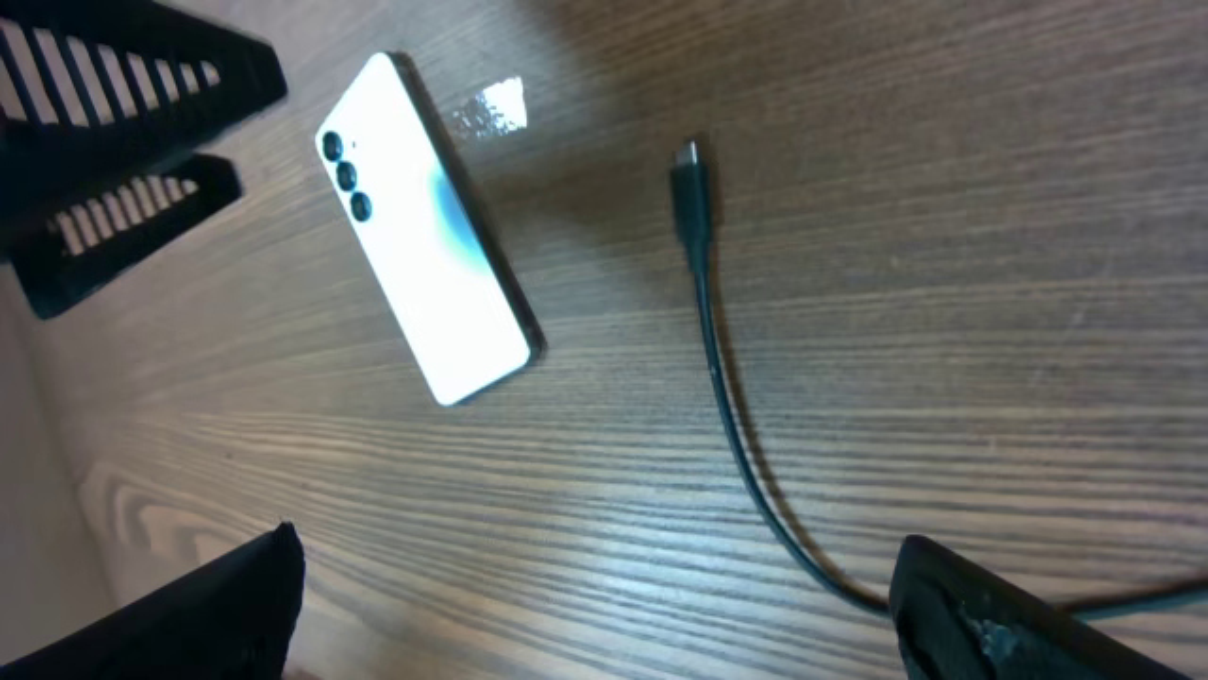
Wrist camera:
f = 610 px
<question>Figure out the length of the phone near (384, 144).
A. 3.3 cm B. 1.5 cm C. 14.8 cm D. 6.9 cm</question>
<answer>C</answer>
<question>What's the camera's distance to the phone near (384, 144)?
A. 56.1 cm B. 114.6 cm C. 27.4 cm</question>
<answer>C</answer>
